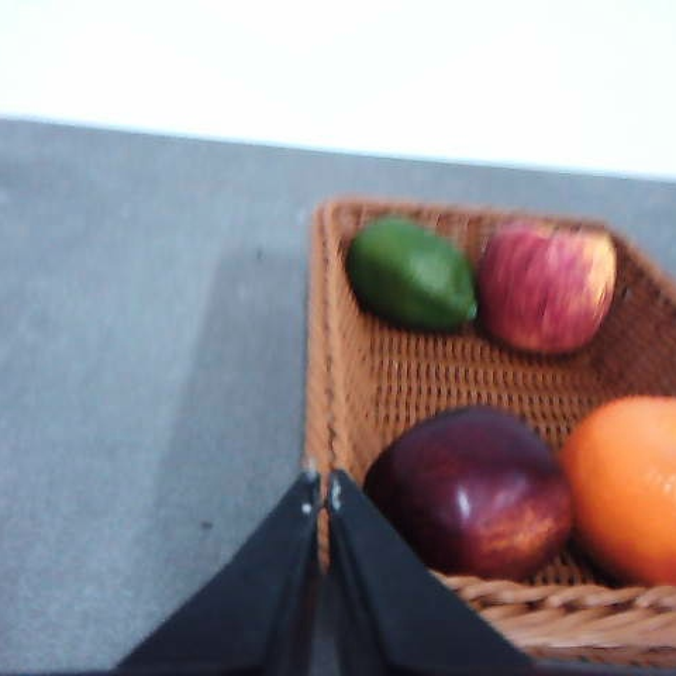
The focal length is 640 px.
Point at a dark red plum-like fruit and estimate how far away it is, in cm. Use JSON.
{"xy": [473, 490], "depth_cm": 19.6}
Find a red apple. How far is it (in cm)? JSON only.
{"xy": [547, 286], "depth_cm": 32.8}
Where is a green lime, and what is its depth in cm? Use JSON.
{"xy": [410, 275], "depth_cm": 34.9}
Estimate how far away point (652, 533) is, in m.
0.205
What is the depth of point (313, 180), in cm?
61.3
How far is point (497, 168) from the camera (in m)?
0.711
